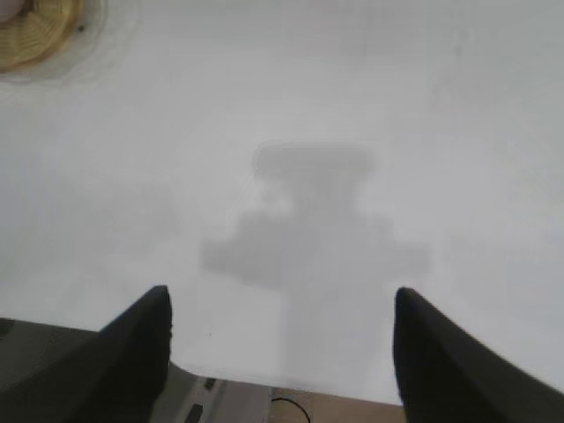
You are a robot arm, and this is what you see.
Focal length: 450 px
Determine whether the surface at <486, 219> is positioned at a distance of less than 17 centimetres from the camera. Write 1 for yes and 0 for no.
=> 0
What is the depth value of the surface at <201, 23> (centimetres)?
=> 34.9 centimetres
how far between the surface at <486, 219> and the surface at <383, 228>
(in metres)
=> 0.076 metres
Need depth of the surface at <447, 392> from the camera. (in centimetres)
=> 8.7 centimetres
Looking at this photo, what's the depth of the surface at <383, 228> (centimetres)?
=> 34.7 centimetres
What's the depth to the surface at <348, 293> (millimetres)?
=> 349 millimetres
